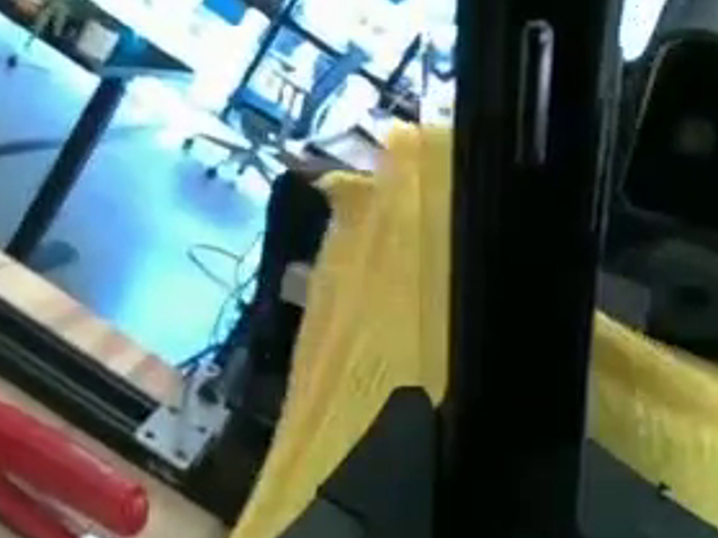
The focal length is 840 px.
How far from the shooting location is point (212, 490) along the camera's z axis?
734 millimetres

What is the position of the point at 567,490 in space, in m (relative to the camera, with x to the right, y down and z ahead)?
(0.019, 0.020, 0.075)

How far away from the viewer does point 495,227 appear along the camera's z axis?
73 millimetres

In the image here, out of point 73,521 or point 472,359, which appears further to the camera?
point 73,521

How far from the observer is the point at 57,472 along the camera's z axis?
0.57 meters

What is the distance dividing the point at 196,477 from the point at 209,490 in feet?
0.05

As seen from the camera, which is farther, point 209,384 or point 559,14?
point 209,384

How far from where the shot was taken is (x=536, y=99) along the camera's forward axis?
69mm

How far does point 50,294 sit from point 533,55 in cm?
89.1

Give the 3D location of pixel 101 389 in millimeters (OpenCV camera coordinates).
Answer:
(-231, 109, 756)

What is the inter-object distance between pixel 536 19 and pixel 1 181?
11.722 ft

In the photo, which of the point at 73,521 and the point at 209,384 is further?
the point at 209,384

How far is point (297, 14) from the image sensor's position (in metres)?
3.84

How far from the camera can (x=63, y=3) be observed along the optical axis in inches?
100.45

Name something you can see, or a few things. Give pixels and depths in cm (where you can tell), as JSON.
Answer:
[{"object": "cloth", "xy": [389, 310]}, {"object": "thin black smartphone", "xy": [497, 207], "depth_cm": 7.2}]

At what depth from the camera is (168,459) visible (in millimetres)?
720

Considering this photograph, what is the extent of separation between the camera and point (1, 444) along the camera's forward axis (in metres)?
0.58

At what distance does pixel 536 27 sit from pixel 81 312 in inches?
34.90
